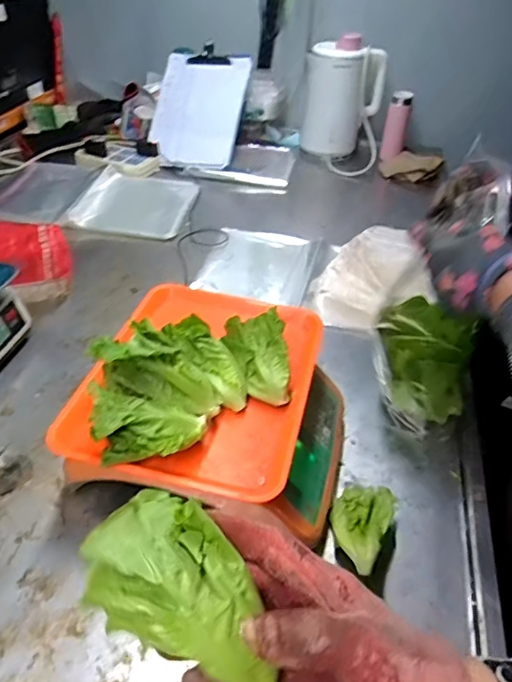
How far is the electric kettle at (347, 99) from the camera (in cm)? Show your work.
Edge pixels: (335, 41), (335, 158)
Physical size ≈ 31.7 cm
Apparent size = 158 − 41 = 117 px
Focal length ≈ 530 px
Depth = focal length × physical size / apparent size = 530 × 31.7 / 117 = 143.6 cm
